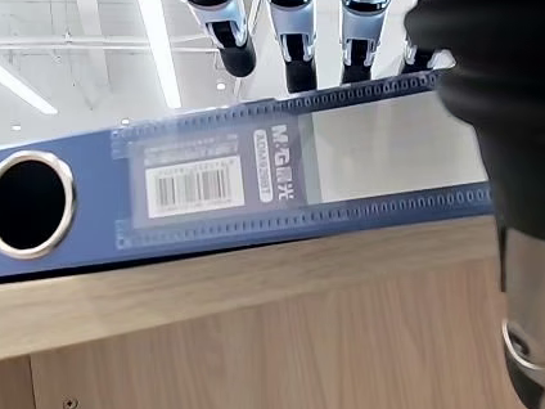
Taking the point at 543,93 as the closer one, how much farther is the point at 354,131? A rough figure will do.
2 inches
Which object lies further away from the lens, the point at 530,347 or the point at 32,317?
The point at 32,317
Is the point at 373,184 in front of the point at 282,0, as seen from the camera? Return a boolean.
True
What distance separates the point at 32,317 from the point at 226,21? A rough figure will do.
4 inches
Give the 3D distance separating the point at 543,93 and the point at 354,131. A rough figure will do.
2 inches
